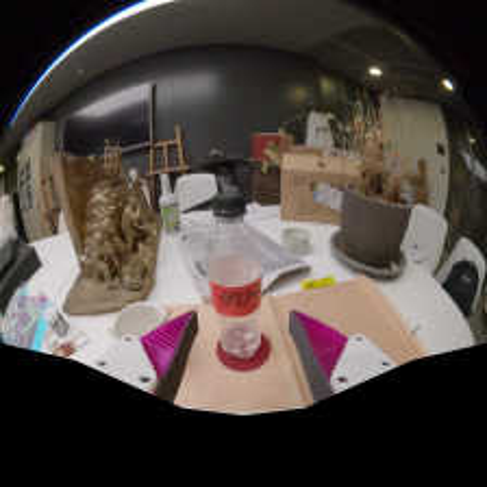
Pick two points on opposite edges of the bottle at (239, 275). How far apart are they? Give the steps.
Physical size: about 5.5 cm
Edge pixels: (207, 275), (261, 275)
Size in the image = 261 - 207 = 54 px
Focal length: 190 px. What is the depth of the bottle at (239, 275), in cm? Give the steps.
Depth = focal length * physical size / size in the image = 190 * 5.5 / 54 = 19.4 cm
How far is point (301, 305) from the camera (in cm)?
36.5
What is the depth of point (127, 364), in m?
0.064
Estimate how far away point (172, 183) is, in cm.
207.8
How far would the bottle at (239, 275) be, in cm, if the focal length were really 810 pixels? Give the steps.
Depth = focal length * physical size / size in the image = 810 * 5.5 / 54 = 82.5 cm
